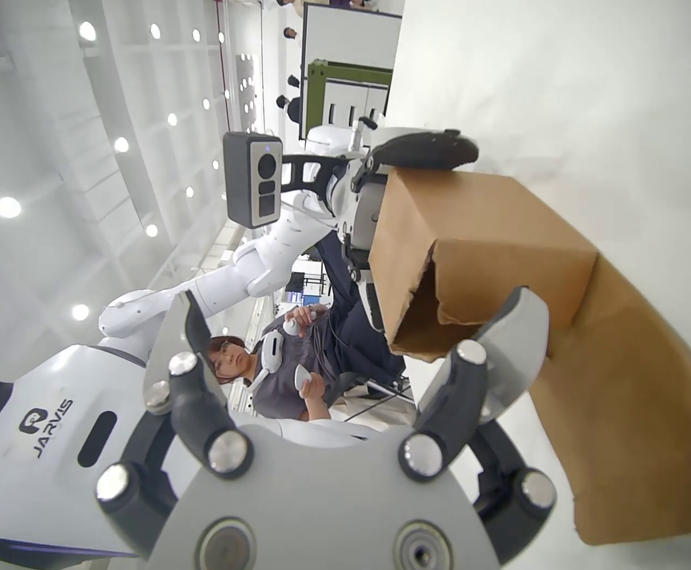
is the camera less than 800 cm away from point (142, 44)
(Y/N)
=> Y
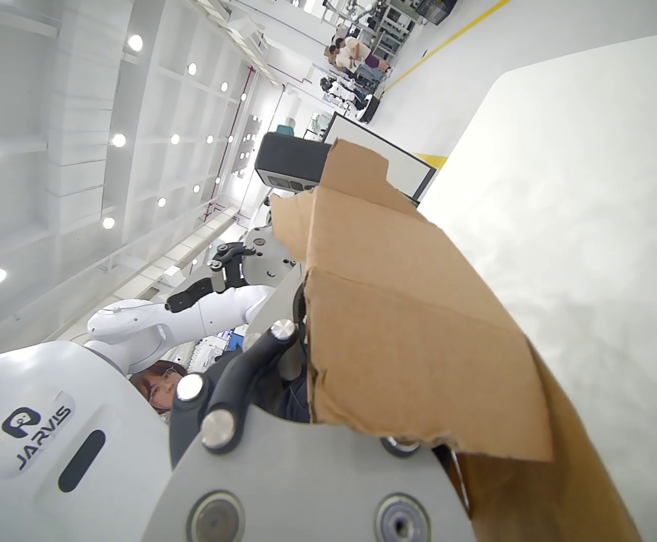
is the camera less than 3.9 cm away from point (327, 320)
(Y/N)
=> N
